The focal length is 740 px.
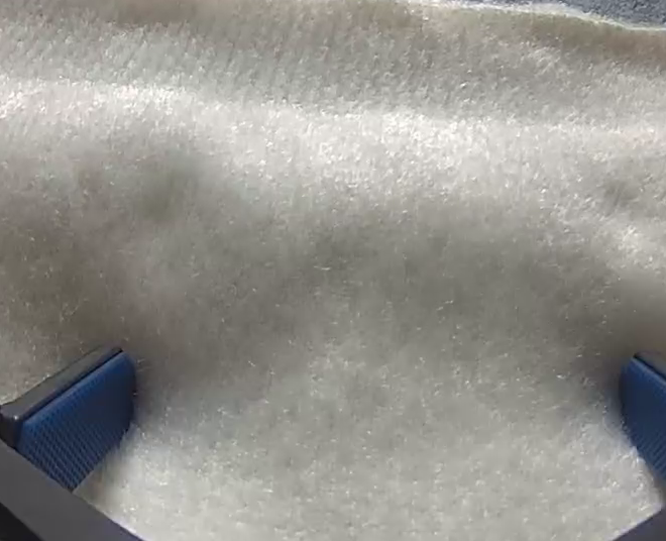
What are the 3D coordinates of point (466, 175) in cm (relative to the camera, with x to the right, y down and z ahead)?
(3.1, -2.2, 17.2)

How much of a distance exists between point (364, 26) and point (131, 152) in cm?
9.3

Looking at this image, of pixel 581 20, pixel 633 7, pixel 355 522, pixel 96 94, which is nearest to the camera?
pixel 355 522

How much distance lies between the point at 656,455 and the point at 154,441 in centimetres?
8.8

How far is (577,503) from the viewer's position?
120 millimetres

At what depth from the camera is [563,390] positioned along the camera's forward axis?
0.449 feet

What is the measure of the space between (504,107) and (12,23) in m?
0.166

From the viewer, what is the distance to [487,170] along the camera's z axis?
0.174m

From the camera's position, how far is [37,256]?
0.498 feet

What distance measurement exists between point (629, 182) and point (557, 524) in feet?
0.299

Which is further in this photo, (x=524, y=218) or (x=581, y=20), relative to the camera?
(x=581, y=20)

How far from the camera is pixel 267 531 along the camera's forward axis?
0.121 metres

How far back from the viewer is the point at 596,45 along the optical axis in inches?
8.89

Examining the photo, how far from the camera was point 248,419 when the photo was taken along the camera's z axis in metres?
0.134

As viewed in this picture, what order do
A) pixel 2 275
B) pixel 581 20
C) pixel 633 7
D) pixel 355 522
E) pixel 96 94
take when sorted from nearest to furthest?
pixel 355 522, pixel 2 275, pixel 96 94, pixel 581 20, pixel 633 7

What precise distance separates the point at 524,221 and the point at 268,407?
0.228 ft

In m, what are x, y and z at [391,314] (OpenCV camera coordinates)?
(0.011, 0.009, 0.148)

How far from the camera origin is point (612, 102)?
208 mm

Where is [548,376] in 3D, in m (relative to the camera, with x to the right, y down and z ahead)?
(0.040, 0.021, 0.138)

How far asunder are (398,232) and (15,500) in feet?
0.345

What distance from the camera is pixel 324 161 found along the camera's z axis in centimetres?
17.4

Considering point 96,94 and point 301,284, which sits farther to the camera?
point 96,94

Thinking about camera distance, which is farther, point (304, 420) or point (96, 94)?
point (96, 94)
